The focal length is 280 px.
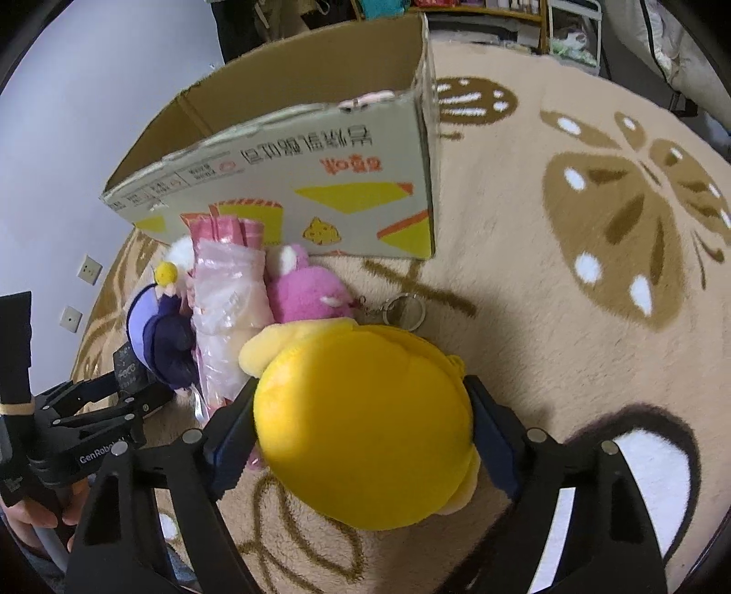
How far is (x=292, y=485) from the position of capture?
0.256 ft

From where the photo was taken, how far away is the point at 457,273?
157 mm

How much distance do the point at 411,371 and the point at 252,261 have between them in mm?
73

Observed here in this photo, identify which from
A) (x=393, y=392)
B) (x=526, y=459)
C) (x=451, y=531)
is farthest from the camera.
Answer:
(x=451, y=531)

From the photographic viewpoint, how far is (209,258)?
0.098 m

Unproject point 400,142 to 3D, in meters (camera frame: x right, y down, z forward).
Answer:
(0.013, -0.057, 0.088)

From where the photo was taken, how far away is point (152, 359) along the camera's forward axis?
0.118m

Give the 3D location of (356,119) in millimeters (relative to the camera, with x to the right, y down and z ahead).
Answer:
(-3, -62, 80)

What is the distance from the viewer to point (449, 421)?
8.4 centimetres

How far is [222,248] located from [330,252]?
3.53 inches

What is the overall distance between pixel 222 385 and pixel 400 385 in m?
0.077

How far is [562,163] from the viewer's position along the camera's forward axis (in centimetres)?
16.5

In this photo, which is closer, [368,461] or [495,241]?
[368,461]

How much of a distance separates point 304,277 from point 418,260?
0.075 meters

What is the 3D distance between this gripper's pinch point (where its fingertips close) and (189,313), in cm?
10.1

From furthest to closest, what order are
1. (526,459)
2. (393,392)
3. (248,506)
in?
(248,506), (393,392), (526,459)

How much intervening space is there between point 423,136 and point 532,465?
0.355 ft

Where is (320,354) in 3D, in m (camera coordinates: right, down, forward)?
(-0.013, 0.016, 0.084)

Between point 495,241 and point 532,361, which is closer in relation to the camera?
point 532,361

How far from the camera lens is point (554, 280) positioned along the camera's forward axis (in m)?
0.140

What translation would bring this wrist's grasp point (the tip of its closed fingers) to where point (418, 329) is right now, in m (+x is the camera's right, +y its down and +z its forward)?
(0.028, -0.022, 0.022)

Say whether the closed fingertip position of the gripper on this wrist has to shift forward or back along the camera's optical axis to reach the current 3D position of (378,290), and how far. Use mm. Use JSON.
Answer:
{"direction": "forward", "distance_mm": 40}

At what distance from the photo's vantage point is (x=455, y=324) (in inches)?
5.76

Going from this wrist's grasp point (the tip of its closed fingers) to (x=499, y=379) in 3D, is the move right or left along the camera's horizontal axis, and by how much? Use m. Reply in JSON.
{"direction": "right", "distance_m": 0.068}

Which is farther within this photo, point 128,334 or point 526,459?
point 128,334

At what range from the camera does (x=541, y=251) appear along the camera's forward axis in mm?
148

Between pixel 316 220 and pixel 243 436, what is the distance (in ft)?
0.365
